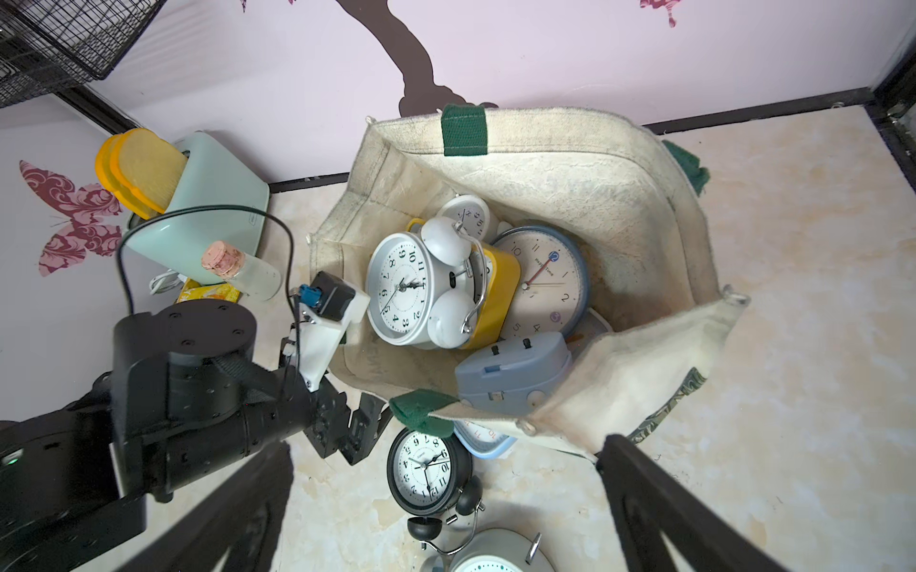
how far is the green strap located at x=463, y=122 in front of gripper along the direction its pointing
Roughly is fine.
Approximately 9in
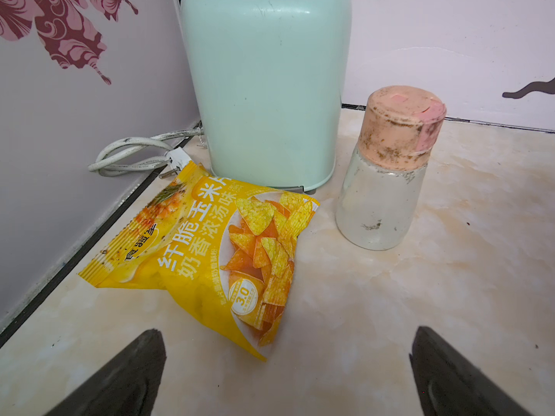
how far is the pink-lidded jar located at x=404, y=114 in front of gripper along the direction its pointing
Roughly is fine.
Approximately 4in
